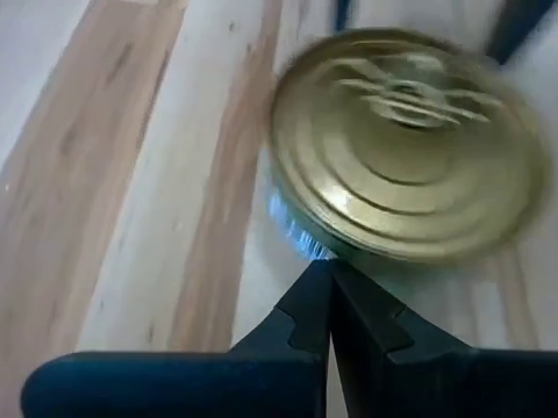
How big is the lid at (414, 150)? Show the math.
Real size ≈ 7.8 cm
Edge pixels: (275, 98), (536, 196)
Apparent size = √((536 - 275)² + (196 - 98)²) = 279 px
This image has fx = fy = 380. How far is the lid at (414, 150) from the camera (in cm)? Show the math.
Distance from the camera = focal length × real size / apparent size = 380 × 7.8 / 279 = 10.6 cm
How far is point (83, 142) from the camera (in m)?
0.138
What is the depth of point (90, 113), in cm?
14.4
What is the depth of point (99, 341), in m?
0.108
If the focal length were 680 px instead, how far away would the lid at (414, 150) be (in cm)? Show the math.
Distance from the camera = focal length × real size / apparent size = 680 × 7.8 / 279 = 19.0 cm
